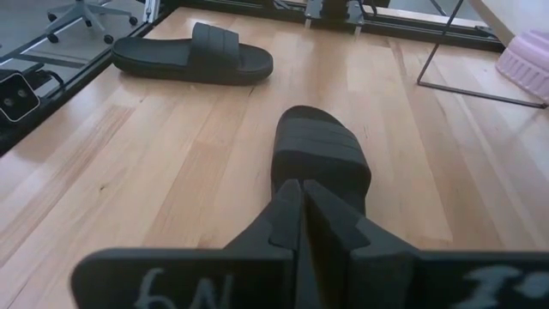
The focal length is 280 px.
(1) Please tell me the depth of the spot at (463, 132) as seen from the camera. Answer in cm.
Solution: Around 38.4 cm.
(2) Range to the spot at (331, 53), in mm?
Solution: Roughly 521 mm.
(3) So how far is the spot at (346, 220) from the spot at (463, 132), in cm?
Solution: Around 39.8 cm, point to point.
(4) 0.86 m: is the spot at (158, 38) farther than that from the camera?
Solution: no
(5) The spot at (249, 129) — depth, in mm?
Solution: The spot at (249, 129) sits about 353 mm away.
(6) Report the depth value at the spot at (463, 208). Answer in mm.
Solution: I'd say 294 mm.
